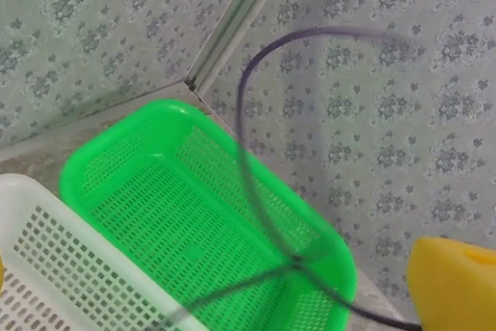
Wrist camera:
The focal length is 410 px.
[request] How much should the end effector move right or left, up or down, and forward or back to get to the white basket near column 75, row 298?
[reply] Left 137 millimeters, then down 307 millimeters, then forward 239 millimeters.
